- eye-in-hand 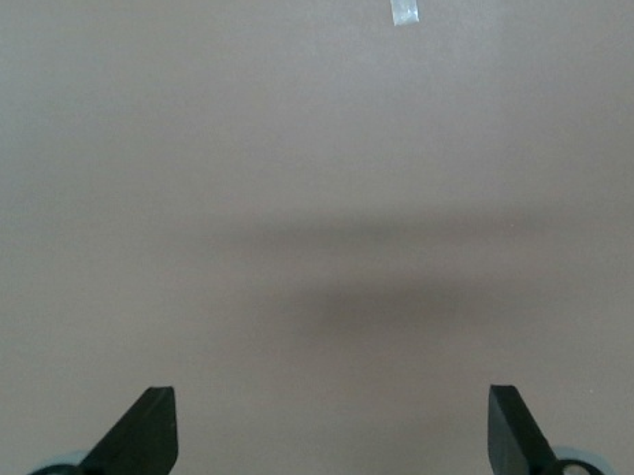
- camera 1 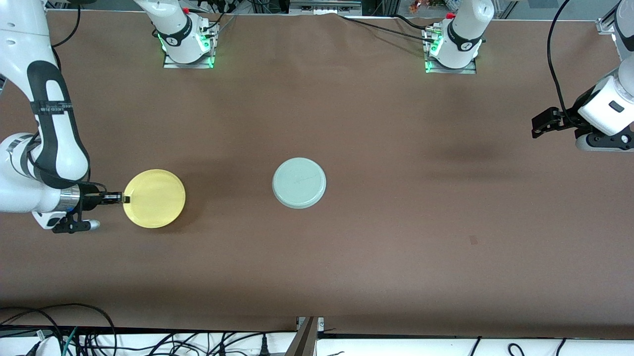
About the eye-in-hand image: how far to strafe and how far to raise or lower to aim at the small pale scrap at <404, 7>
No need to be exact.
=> 5cm to the right, then 21cm up.
